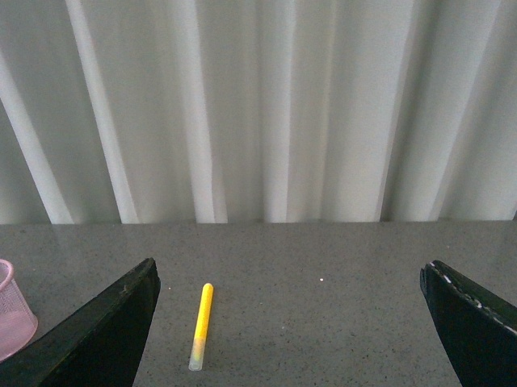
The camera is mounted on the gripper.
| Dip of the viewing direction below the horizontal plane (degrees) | 28 degrees |
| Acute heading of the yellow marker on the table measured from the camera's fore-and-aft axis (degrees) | 0 degrees |
